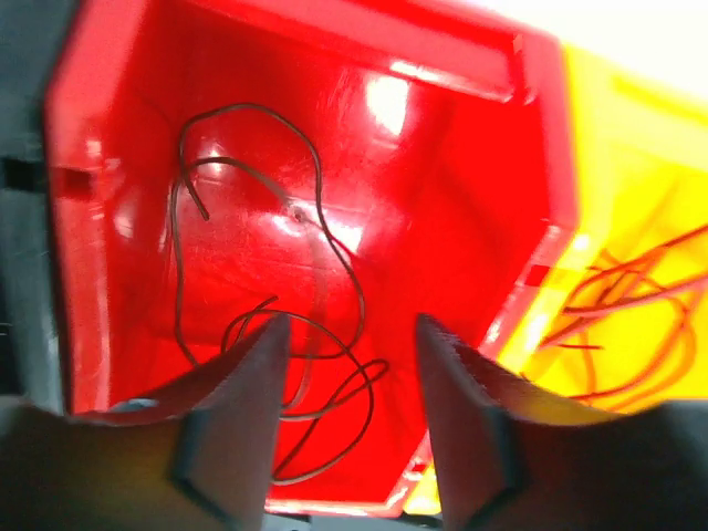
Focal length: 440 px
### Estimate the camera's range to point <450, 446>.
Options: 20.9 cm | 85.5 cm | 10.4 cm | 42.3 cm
10.4 cm

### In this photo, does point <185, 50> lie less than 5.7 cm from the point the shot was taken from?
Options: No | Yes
No

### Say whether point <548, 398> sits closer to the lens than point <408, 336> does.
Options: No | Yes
Yes

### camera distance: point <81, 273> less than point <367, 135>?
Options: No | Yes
Yes

